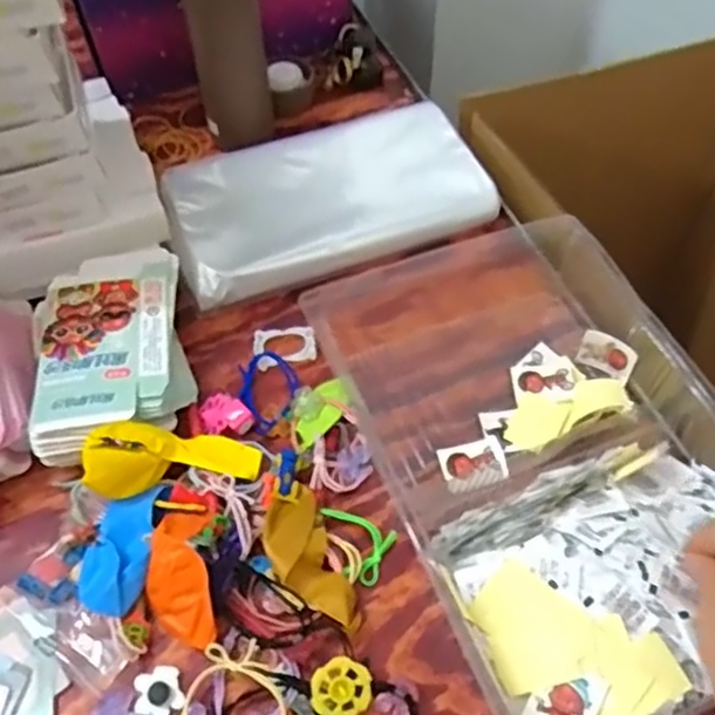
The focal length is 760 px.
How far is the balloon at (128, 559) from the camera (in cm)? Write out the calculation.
Opposite edges: (154, 486), (120, 617)
Physical size ≈ 7.9 cm
Apparent size = √((154 - 120)² + (617 - 486)²) = 135 px
Distance = focal length × physical size / apparent size = 760 × 7.9 / 135 = 44.5 cm
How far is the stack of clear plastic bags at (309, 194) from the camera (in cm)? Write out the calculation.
Opposite edges: (173, 249), (478, 161)
Physical size ≈ 25.8 cm
Apparent size = √((478 - 173)² + (249 - 161)²) = 317 px
Distance = focal length × physical size / apparent size = 760 × 25.8 / 317 = 61.9 cm
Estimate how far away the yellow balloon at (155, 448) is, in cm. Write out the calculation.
Opposite edges: (81, 479), (262, 453)
Physical size ≈ 11.3 cm
Apparent size = √((262 - 81)² + (479 - 453)²) = 183 px
Distance = focal length × physical size / apparent size = 760 × 11.3 / 183 = 46.9 cm
